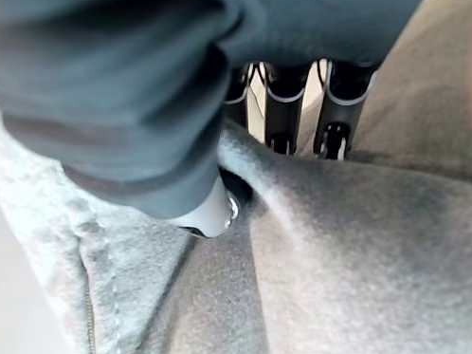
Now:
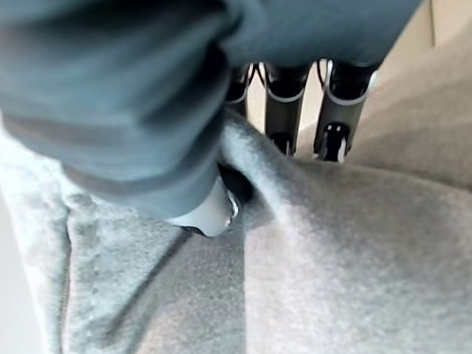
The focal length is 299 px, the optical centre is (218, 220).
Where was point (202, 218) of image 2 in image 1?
moved
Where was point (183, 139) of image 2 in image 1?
on the gripper
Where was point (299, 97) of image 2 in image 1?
on the gripper
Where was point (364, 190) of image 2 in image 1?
moved
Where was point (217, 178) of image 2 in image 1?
on the gripper
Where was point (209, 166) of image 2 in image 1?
on the gripper
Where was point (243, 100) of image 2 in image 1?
on the gripper
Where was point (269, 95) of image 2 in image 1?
on the gripper
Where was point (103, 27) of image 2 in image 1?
on the gripper
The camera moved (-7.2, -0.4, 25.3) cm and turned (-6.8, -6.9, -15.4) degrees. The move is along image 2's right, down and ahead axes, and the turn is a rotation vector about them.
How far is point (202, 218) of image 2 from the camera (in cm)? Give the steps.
Match in image 1: it moved, so can't triangulate
Depth ≈ 9.7 cm
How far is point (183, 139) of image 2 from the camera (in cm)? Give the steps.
Match in image 1: it moves with the camera, so can't triangulate
Depth ≈ 6.7 cm
